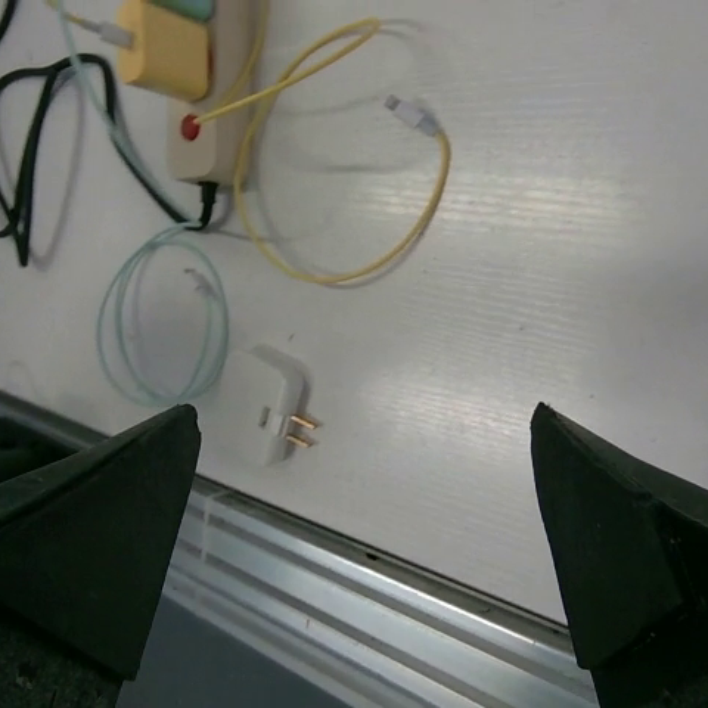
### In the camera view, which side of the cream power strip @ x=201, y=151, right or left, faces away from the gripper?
left

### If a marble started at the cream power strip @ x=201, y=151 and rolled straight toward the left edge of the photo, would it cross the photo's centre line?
no

